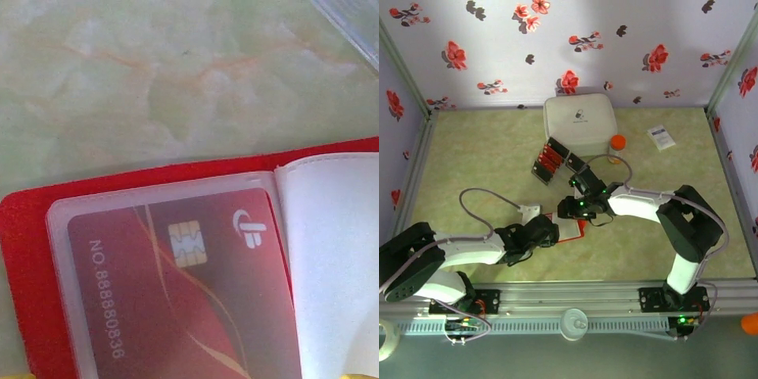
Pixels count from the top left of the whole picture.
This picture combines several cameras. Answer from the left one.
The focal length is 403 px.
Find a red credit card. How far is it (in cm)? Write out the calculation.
Pixel: (182, 349)
Opposite edges: (78, 363), (295, 328)
Apparent size = sqrt((295 - 78)**2 + (363 - 328)**2) = 220 px
Physical size ~ 5.5 cm
Depth = focal length * physical size / apparent size = 403 * 5.5 / 220 = 10.1 cm
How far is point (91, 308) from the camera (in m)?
0.092
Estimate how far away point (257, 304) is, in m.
0.103
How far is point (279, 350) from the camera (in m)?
0.103
